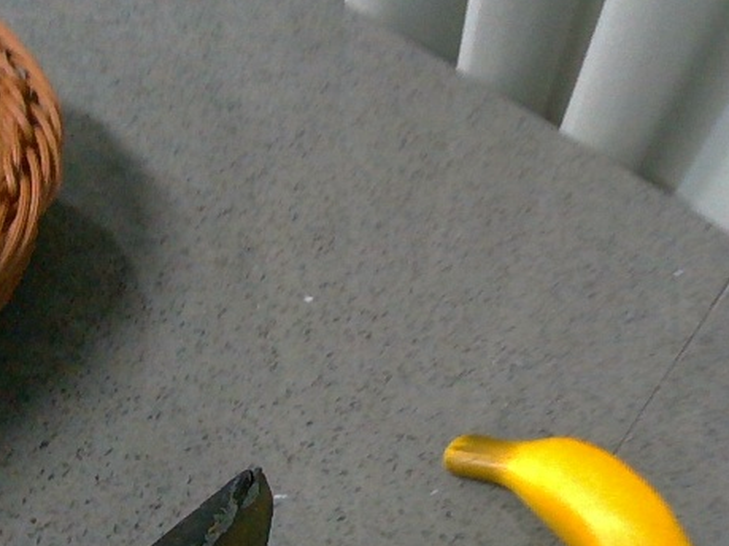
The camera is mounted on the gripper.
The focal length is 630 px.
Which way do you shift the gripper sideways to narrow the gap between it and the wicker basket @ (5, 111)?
Left.
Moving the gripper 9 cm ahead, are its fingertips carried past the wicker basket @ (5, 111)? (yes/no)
No.
